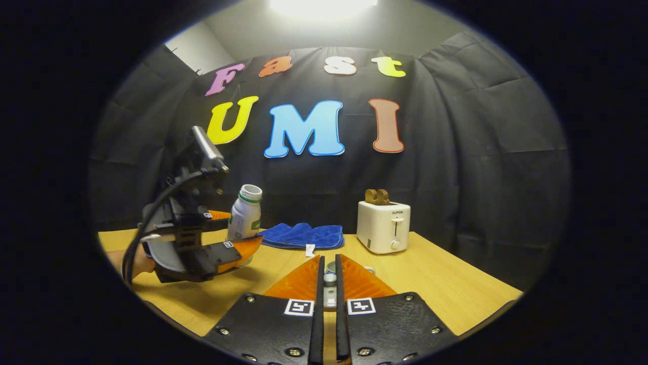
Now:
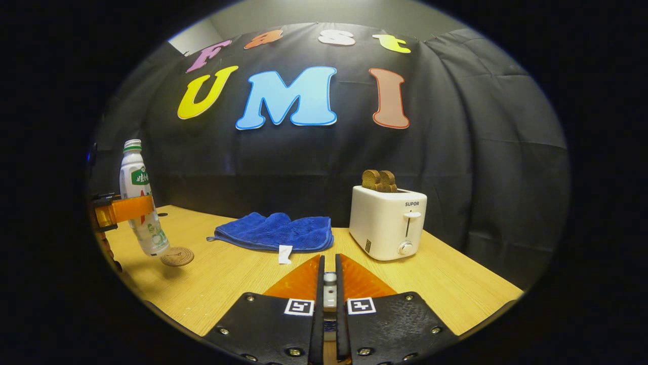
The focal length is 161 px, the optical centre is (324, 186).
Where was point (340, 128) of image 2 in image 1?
[347, 155]
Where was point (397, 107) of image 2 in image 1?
[393, 134]
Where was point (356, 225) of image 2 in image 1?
[361, 230]
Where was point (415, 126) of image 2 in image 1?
[409, 149]
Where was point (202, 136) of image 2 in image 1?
[233, 160]
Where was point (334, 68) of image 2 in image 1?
[341, 102]
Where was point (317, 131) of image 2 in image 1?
[330, 159]
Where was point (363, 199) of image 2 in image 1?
[365, 211]
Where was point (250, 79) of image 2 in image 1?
[271, 111]
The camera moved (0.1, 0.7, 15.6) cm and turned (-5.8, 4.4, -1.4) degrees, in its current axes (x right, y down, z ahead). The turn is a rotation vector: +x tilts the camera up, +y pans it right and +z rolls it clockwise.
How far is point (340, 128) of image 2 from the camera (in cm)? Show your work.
Same point in image 1: (347, 155)
Lens distortion: too large to triangulate
Estimated depth ≈ 49.3 cm
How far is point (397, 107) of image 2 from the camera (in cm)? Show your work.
Same point in image 1: (393, 134)
Lens distortion: too large to triangulate
Estimated depth ≈ 49.5 cm
